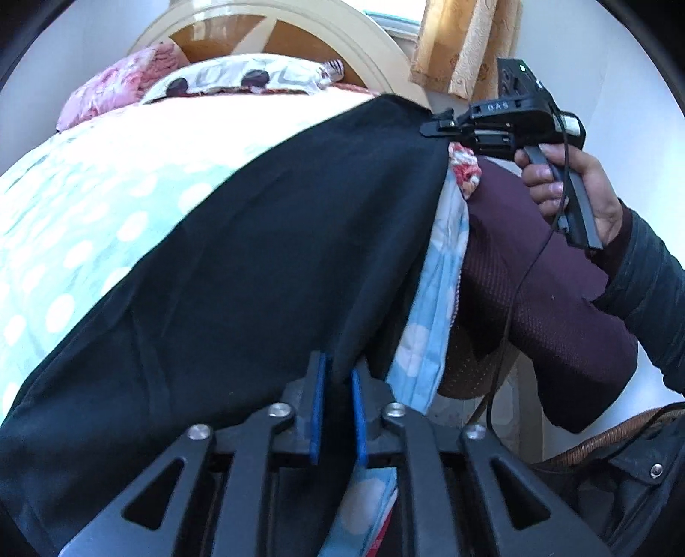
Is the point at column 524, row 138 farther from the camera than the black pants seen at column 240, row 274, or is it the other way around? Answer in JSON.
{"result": "point at column 524, row 138"}
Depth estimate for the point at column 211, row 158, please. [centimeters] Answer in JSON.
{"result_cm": 22.3}
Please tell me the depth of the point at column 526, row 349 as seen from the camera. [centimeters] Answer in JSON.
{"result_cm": 17.9}
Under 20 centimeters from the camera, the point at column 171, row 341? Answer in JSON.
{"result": true}
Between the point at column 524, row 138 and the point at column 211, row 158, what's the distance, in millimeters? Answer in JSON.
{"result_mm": 322}
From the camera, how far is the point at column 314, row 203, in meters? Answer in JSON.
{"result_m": 0.170}
